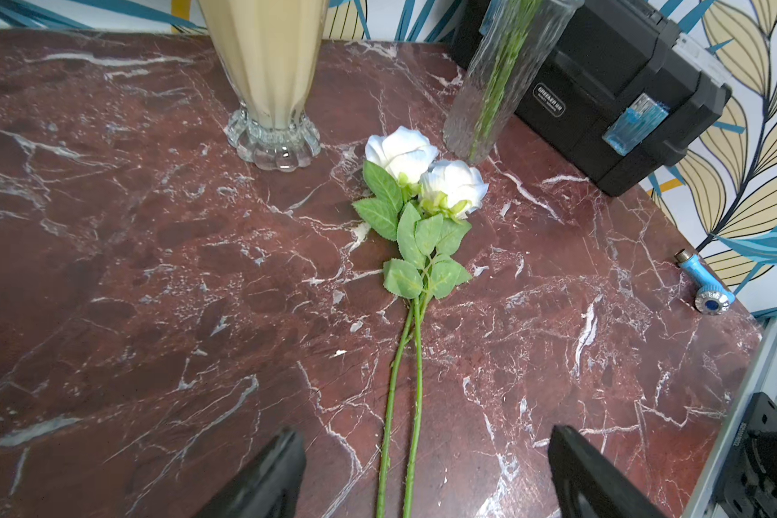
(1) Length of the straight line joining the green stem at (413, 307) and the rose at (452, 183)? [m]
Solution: 0.132 metres
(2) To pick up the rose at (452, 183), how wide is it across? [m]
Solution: 0.073 metres
